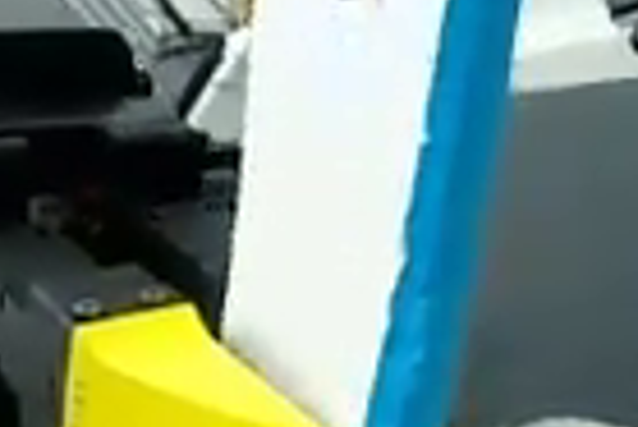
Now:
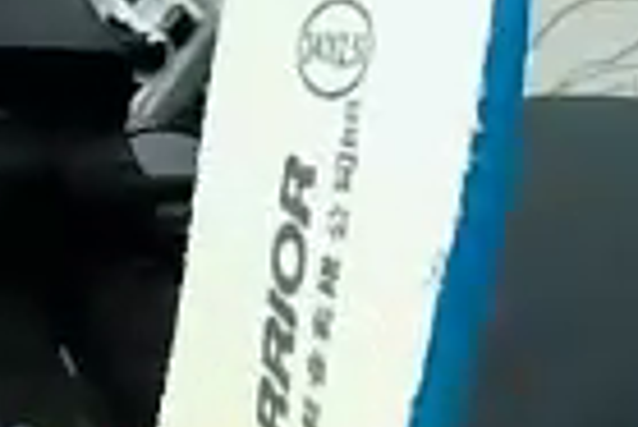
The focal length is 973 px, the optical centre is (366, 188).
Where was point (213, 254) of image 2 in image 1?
[258, 83]
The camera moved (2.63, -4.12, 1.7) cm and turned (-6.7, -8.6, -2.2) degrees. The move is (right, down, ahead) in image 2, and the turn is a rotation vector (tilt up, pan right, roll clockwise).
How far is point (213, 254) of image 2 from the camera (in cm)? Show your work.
Same point in image 1: (258, 83)
Lens distortion: small
Without the rotation = (258, 83) rotated by (6.7, 8.6, 2.2) degrees = (410, -35)
Disparity in y = -35 - 254 = -289 px
Pixels from centre = -35 - 188 = -223 px
Depth = (focal length * move down - pixels from centre * move ahead) / disparity = (973 * (-4.12) - (-223) * 1.7) / (-289) = (-4008.76 - (-379.1)) / (-289) = -3629.66 / (-289) = 12.6 cm
